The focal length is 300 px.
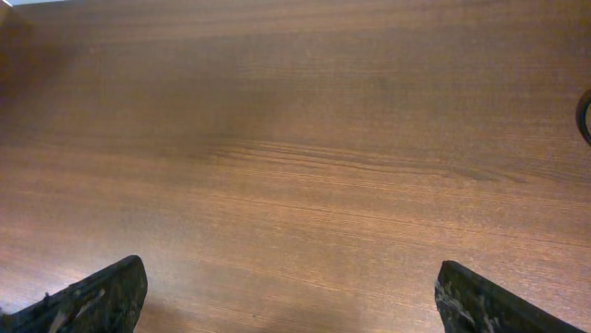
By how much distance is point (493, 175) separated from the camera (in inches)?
16.58

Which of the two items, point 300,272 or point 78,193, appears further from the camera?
point 78,193

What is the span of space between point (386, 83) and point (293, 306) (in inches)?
15.10

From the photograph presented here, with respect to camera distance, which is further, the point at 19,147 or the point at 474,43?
the point at 19,147

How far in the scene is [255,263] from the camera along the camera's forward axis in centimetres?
45.7

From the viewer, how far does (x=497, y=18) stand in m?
0.503

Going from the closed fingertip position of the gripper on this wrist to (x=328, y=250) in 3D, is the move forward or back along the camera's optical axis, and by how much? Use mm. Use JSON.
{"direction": "forward", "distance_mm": 344}

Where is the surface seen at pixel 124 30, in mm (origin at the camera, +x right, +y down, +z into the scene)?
(-408, -327, 718)

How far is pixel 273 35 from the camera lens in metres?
0.603

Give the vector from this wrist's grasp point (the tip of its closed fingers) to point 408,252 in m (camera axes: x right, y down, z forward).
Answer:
(0.160, 0.084, 0.318)

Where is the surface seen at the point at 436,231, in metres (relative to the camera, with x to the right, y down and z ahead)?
(0.199, 0.091, 0.414)

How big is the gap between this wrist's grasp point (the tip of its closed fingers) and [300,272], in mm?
363

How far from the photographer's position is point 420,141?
46.1cm

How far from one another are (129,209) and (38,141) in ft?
1.044

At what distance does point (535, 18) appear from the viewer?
1.599ft

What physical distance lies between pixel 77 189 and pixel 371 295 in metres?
0.576

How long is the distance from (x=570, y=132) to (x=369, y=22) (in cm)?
36.0

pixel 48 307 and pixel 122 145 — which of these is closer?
pixel 48 307

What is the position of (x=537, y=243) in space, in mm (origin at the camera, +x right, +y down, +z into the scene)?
(315, 100, 382)

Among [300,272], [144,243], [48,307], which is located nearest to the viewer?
[48,307]

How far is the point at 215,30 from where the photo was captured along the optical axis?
2.121 ft

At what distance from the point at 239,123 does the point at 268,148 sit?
79mm

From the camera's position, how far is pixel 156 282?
0.482 metres

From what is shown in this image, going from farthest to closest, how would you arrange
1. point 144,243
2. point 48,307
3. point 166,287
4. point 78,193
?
point 78,193 → point 144,243 → point 166,287 → point 48,307

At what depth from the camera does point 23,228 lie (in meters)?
0.582

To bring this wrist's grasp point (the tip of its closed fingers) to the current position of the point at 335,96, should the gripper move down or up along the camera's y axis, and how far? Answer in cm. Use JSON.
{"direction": "up", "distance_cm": 15.5}

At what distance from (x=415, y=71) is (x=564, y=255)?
0.330 m
